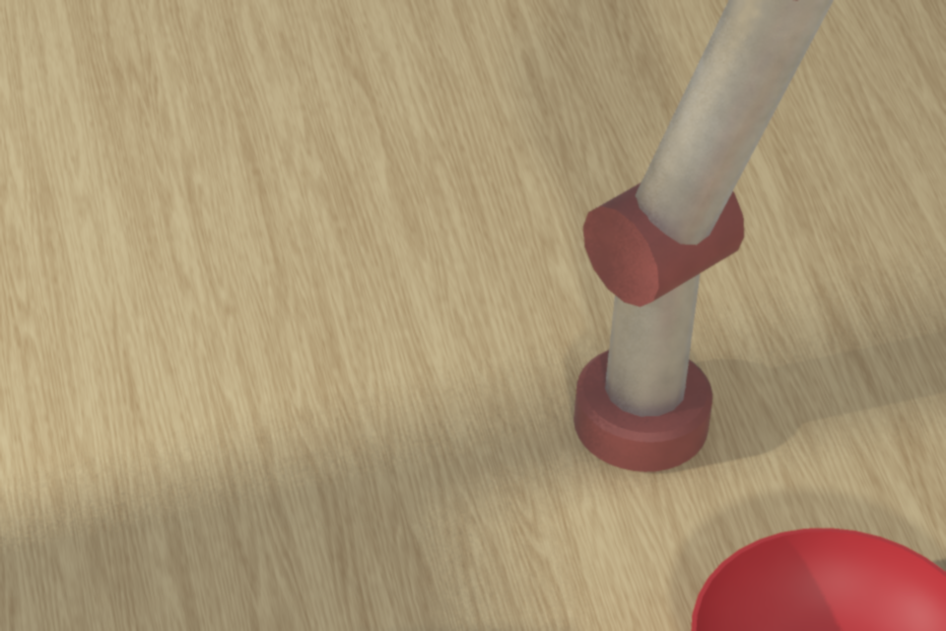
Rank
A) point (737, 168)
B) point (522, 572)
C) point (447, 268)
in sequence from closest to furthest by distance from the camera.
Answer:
point (737, 168) < point (522, 572) < point (447, 268)

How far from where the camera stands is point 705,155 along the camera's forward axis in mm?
1603

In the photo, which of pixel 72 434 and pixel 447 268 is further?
pixel 447 268

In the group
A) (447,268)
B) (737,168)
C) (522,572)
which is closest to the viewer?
(737,168)

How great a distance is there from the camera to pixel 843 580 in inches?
67.19

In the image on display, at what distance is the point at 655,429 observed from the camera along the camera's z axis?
69.80 inches

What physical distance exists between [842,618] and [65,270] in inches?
22.31

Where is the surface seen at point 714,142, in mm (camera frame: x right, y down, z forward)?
(134, -96, 1593)

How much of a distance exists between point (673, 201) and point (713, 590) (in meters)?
0.227

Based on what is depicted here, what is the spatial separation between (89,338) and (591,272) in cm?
33.6

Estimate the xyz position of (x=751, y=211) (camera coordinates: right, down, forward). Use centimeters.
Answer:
(19.1, -7.1, 197.4)

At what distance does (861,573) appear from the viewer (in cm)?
170.4

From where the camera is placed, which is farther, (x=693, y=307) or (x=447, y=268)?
(x=447, y=268)

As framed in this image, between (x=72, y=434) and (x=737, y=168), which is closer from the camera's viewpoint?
(x=737, y=168)

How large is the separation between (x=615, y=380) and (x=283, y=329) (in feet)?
0.770

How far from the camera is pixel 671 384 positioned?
5.795ft

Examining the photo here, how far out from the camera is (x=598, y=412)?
5.844ft

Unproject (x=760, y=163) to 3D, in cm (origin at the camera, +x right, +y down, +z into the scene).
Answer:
(20.1, -10.6, 201.1)

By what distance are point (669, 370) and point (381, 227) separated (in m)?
0.279

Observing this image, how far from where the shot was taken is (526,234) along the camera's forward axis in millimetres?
1948

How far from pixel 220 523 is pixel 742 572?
31.8cm

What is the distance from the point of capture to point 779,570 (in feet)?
5.583

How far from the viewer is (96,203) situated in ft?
6.404
